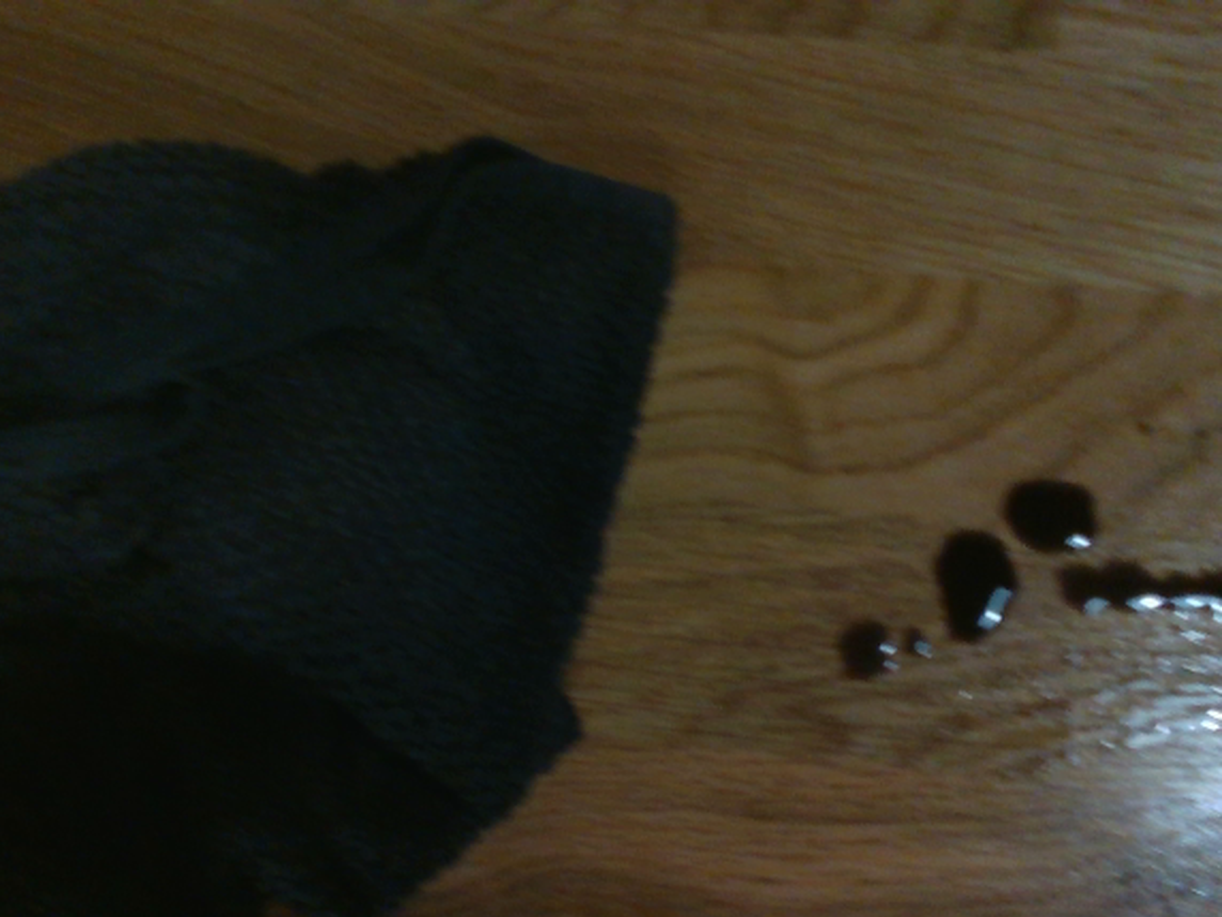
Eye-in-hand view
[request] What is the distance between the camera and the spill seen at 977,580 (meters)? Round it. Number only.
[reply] 0.26
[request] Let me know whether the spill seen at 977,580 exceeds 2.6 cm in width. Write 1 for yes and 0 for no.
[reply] 0
